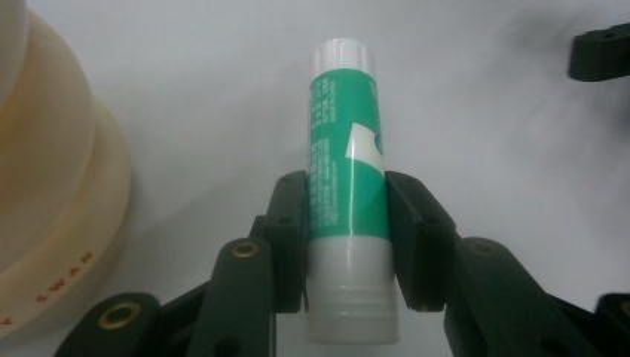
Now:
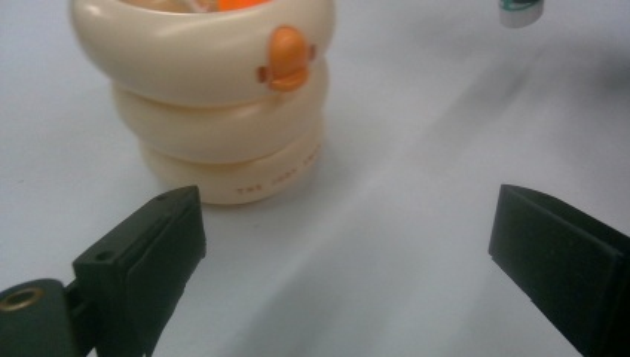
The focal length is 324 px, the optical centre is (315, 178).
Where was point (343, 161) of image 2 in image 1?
[166, 250]
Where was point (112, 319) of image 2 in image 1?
on the gripper
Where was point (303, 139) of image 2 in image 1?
[19, 270]
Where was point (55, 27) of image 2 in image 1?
out of view
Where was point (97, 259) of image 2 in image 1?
on the gripper
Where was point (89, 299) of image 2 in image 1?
on the gripper
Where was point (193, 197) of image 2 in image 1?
on the gripper
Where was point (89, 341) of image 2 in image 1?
on the gripper
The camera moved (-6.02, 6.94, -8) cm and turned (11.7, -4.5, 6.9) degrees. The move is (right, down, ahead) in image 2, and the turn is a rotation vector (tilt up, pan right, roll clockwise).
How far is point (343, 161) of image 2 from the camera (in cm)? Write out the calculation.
Same point in image 1: (166, 250)
Lens distortion: small
With the camera's turn undone = (166, 250) rotated by (-11.7, 4.5, -6.9) degrees = (200, 337)
Disparity in y = 337 − 161 = 176 px
Pixels from centre = 337 − 178 = 159 px
Depth = (focal length × move down − pixels from centre × move ahead) / disparity = (324 × 6.94 − 159 × (-8)) / 176 = (2248.56 − (-1272)) / 176 = 3520.56 / 176 = 20.0 cm
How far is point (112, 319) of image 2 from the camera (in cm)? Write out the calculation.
Same point in image 1: it moves with the camera, so can't triangulate
Depth ≈ 5.7 cm
